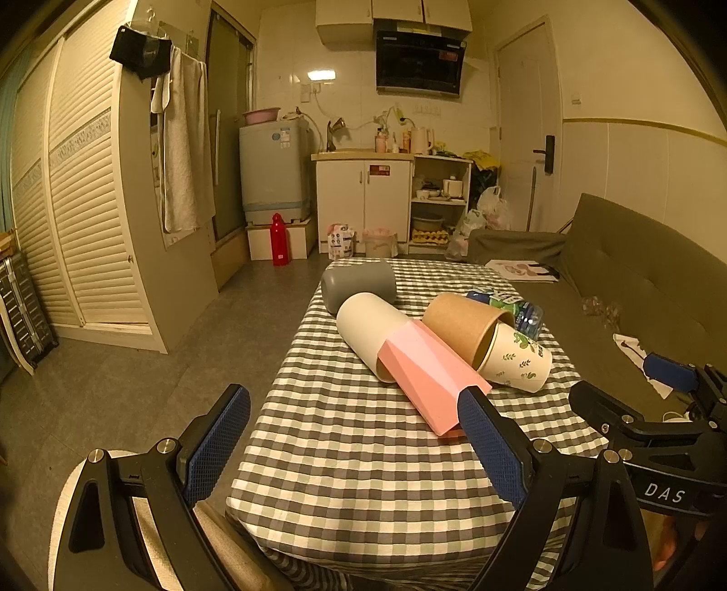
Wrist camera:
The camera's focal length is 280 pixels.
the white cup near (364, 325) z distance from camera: 30 cm
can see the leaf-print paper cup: yes
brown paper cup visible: yes
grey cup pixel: (359, 282)
